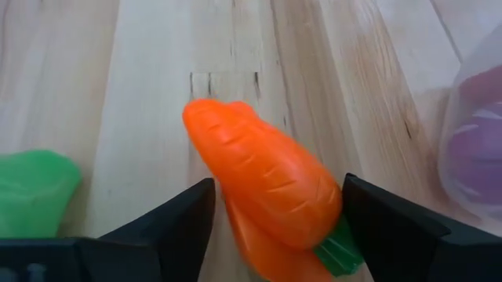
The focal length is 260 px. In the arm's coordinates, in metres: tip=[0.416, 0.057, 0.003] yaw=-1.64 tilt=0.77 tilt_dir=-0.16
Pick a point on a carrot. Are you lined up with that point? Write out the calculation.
Carrot: pixel (267, 188)
Spot straight below the gripper: (277, 188)
Offset right in the image ≈ -0.008 m
Offset up in the image ≈ -0.007 m
Image right, in the arm's axes = (cos(yaw), sin(yaw)) = (cos(-1.64), sin(-1.64)) = (-0.069, -0.998)
Image up, in the arm's axes = (-sin(yaw), cos(yaw)) = (0.998, -0.069)
Move = offset right × image right + offset up × image up = -0.008 × (-0.069, -0.998) + (-0.007) × (0.998, -0.069) = (-0.006, 0.008) m
Target = tip + move = (0.416, 0.057) + (-0.006, 0.008) = (0.410, 0.065) m
Distance to move = √((-0.006)² + 0.008²) = 0.010 m
Lined up (within 0.02 m)? 0.010 < 0.02, so yes
